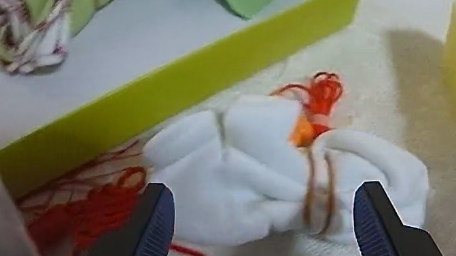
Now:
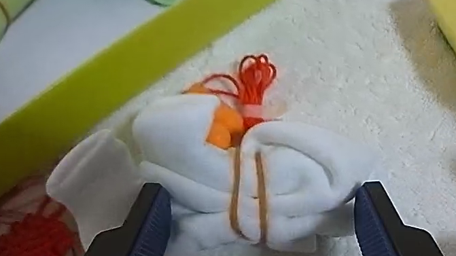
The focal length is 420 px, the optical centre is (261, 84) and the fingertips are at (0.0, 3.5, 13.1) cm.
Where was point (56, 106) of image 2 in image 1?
[151, 92]
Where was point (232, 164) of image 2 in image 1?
[308, 162]
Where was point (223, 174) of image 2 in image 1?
[302, 169]
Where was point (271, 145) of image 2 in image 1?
[339, 150]
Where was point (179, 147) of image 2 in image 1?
[264, 141]
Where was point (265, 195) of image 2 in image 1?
[333, 191]
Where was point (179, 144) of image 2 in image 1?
[265, 139]
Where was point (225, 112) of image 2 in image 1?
[301, 117]
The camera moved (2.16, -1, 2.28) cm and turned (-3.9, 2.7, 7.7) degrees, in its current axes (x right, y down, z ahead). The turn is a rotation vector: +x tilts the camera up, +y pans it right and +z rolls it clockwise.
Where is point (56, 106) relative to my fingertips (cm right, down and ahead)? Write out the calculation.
In image 1: (151, 92)
Lens distortion: too large to triangulate
Estimated depth ~ 13.3 cm
Right of the camera ~ -7.1 cm
Down from the camera ~ 0.8 cm
Offset = (right, down, depth) - fingertips = (-7.1, 0.8, 13.3) - (0.0, 3.5, 13.1) = (-7.1, -2.7, 0.2) cm
If I closed now, would that point be between the fingertips? no
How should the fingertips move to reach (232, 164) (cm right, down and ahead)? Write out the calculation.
In image 1: (308, 162)
Lens distortion: small
Without the rotation = (308, 162) rotated by (3.9, -2.7, -7.7) degrees = (296, 127)
Shift in x = 296 - 232 = 64 px
Pixels from centre = 296 - 261 = 35 px
Depth = (focal length * move right - pixels from centre * move ahead) / shift = (420 * 2.16 - 35 * 2.28) / 64 = (907.2 - 79.8) / 64 = 827.4 / 64 = 12.9 cm
Right of the camera = (x - centre x) * depth / focal length = (232 - 261) * 12.9 / 420 = -0.9 cm
Down from the camera = (y - centre y) * depth / focal length = (164 - 84) * 12.9 / 420 = 2.5 cm
Offset = (right, down, depth) - fingertips = (-0.9, 2.5, 12.9) - (0.0, 3.5, 13.1) = (-0.9, -1.0, -0.2) cm
If I closed now, would that point be between the fingertips? yes
